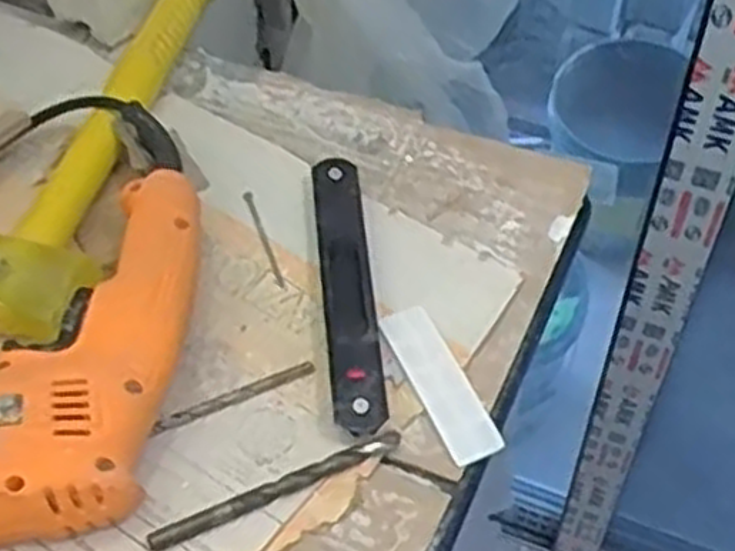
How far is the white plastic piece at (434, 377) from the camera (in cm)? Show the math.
Edges: (397, 311), (485, 459)
Physical span ~ 9.2 cm
Apparent span = sqrt((485 - 397)**2 + (459 - 311)**2) = 172 px
Focal length ~ 990 px
Distance from the camera = focal length * physical span / apparent span = 990 * 9.2 / 172 = 53.0 cm
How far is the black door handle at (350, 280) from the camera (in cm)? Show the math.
Edges: (334, 158), (363, 436)
Physical span ~ 15.3 cm
Apparent span = sqrt((363 - 334)**2 + (436 - 158)**2) = 280 px
Distance from the camera = focal length * physical span / apparent span = 990 * 15.3 / 280 = 54.1 cm
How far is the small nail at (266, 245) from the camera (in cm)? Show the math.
Edges: (245, 190), (282, 288)
Physical span ~ 6.1 cm
Apparent span = sqrt((282 - 245)**2 + (288 - 190)**2) = 105 px
Distance from the camera = focal length * physical span / apparent span = 990 * 6.1 / 105 = 57.5 cm
